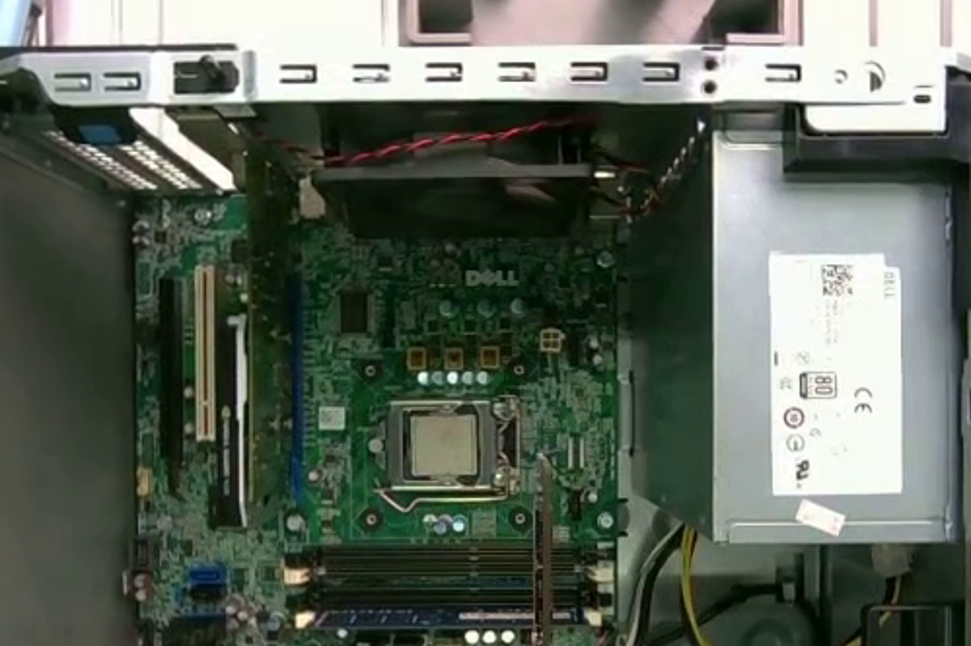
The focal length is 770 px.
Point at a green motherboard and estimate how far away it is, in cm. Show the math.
Location: (355, 403)
Edge pixels: (138, 433), (615, 439)
Size in the image = √((615 - 138)² + (439 - 433)²) = 477 px
Physical size ≈ 24.1 cm
Depth = focal length × physical size / size in the image = 770 × 24.1 / 477 = 38.9 cm
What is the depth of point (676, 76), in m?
0.233
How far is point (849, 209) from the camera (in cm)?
24.7
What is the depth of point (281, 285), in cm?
35.7
